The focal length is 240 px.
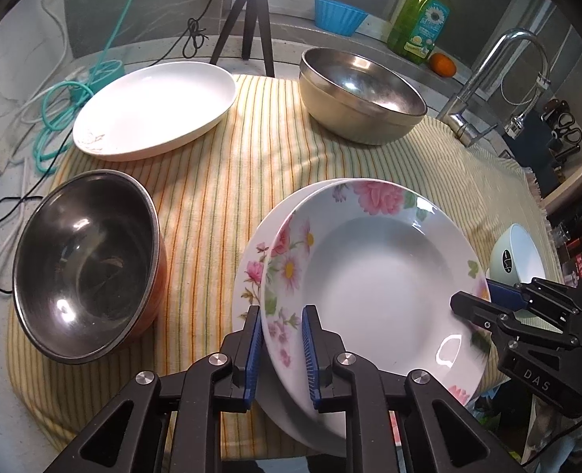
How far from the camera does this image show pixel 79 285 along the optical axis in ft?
0.37

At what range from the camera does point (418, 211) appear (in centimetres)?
17.5

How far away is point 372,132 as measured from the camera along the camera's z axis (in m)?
0.21

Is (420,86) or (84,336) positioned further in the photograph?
(420,86)

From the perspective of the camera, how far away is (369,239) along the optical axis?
0.17 m

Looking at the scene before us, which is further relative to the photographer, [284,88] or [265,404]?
[284,88]

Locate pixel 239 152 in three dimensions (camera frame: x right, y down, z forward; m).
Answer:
(-0.046, -0.075, 0.204)

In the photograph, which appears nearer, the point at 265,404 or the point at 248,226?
the point at 265,404

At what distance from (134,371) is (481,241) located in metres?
0.38

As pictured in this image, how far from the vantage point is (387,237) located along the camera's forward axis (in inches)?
6.90

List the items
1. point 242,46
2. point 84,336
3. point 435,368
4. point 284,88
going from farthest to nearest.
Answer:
point 242,46
point 284,88
point 435,368
point 84,336

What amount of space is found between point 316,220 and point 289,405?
0.361 feet

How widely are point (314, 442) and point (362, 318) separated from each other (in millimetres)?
85

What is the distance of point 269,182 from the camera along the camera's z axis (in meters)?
0.20

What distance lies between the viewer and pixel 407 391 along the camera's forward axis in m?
0.06

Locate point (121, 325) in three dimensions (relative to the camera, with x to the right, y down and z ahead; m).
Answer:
(-0.102, 0.052, 0.112)

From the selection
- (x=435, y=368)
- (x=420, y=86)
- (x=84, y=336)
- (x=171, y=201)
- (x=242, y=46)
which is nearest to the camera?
(x=84, y=336)

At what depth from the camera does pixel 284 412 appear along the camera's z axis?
0.336 feet

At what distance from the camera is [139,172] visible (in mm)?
178

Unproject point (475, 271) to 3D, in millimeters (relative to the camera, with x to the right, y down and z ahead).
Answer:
(151, 26, 154)

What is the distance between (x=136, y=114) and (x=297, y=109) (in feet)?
0.61

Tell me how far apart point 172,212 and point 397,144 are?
0.27 metres

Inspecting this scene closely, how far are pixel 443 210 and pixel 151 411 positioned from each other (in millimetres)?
300
